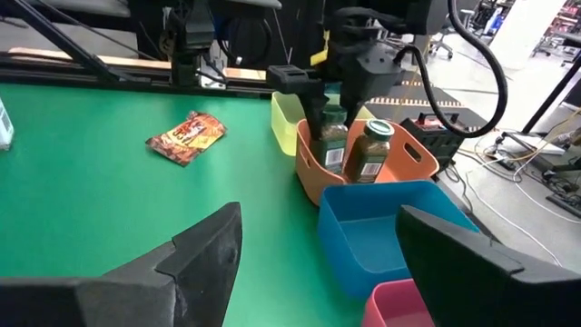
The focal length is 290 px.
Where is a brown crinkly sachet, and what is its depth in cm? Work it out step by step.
Position in the image: (182, 142)
Edge pixels: (178, 125), (200, 153)
Span in the image = √((200 - 178)² + (153 - 125)²) = 36 px
Actual span ≈ 6.1 cm
Depth = focal length · actual span / span in the image = 290 · 6.1 / 36 = 49.1 cm
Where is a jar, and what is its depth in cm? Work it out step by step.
Position in the image: (368, 155)
Edge pixels: (354, 144), (384, 159)
Span in the image = √((384 - 354)² + (159 - 144)²) = 34 px
Actual span ≈ 5.1 cm
Depth = focal length · actual span / span in the image = 290 · 5.1 / 34 = 43.5 cm
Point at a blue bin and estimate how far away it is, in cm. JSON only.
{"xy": [359, 207], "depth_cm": 41.3}
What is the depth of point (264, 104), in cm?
67.3
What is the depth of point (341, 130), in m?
0.396
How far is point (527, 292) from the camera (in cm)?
5.3
